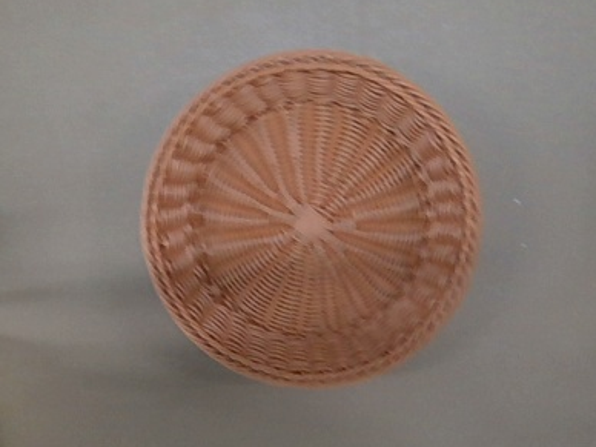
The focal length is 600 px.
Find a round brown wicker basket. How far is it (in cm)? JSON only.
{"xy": [311, 206], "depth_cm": 55.8}
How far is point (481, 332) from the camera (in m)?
0.59
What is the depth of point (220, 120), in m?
0.52
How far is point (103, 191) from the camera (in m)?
0.58
